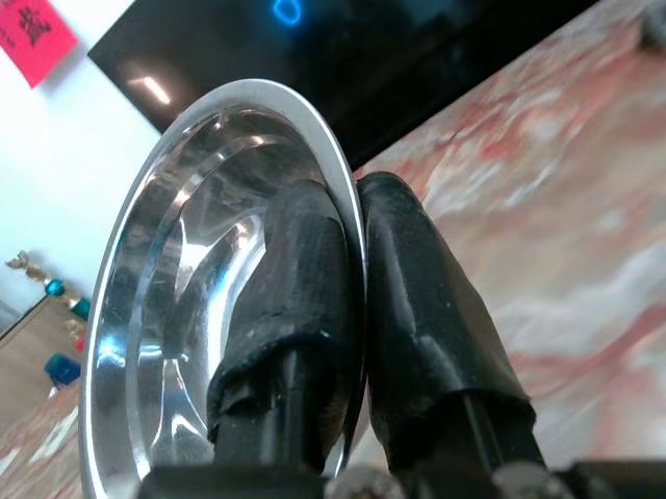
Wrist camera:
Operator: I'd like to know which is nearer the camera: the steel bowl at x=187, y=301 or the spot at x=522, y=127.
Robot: the steel bowl at x=187, y=301
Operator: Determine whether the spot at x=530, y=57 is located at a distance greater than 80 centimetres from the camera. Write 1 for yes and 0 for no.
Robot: 0
